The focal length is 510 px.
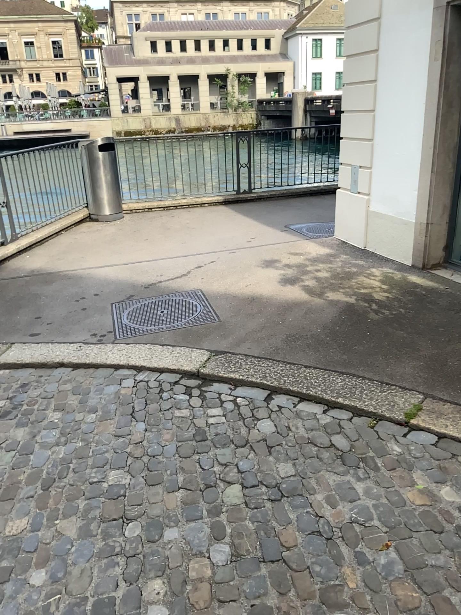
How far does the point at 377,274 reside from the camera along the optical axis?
15.9 ft

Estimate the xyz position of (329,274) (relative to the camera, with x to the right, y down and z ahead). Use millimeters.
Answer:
(957, -259, 4938)

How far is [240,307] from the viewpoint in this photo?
168 inches

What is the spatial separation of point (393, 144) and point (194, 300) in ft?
8.07

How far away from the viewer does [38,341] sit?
13.0 ft

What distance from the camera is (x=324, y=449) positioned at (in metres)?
2.52

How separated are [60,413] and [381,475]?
72.2 inches

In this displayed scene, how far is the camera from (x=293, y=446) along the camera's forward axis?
2555 millimetres

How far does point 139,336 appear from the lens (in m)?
3.93

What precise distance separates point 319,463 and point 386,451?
332 millimetres

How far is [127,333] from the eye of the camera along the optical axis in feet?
13.1

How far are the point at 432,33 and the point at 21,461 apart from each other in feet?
14.2

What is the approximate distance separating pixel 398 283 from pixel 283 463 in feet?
8.58

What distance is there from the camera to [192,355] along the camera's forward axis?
3.57 metres

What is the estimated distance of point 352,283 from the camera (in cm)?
464

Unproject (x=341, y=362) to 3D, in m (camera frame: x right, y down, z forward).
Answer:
(0.71, 0.40, 3.28)

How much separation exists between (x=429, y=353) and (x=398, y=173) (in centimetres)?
223

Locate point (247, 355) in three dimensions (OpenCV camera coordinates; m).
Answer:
(0.12, 0.37, 3.49)
